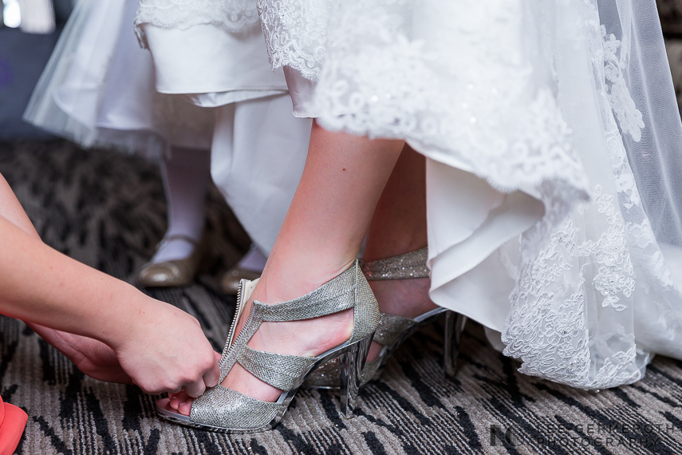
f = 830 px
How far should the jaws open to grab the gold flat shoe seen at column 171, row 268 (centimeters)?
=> 7.3 cm
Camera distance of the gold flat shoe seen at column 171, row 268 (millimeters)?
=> 1243 mm
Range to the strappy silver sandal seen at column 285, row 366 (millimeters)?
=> 782 mm
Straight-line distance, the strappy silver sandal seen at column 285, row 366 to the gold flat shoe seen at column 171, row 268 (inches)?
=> 20.0 in
